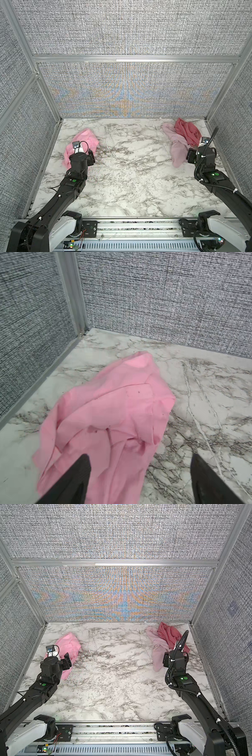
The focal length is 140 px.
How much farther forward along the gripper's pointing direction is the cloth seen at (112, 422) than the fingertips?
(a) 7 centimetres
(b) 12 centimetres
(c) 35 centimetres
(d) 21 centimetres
(b)
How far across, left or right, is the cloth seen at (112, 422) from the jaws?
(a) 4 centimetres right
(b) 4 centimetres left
(b)
